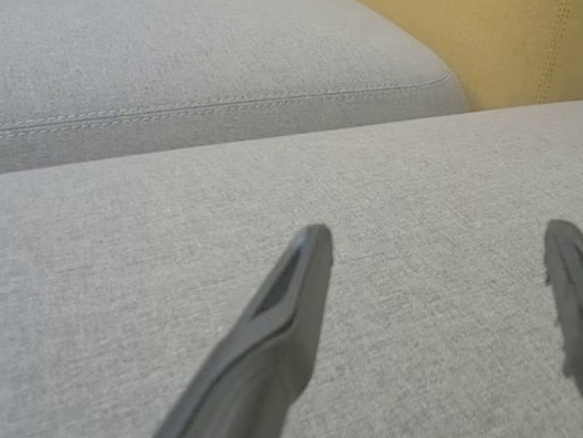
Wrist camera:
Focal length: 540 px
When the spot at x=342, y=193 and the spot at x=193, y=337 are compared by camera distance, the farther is the spot at x=342, y=193.
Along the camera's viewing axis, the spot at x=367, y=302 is 7.4 inches out.
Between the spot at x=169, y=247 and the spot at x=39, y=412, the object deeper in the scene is the spot at x=169, y=247.
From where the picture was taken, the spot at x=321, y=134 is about 12.9 inches away.
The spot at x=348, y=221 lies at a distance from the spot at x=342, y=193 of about 1.0 inches.
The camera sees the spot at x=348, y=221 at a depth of 9.1 inches.
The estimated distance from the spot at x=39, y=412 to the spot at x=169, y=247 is 3.0 inches.
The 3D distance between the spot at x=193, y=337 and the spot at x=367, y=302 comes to 2.2 inches.
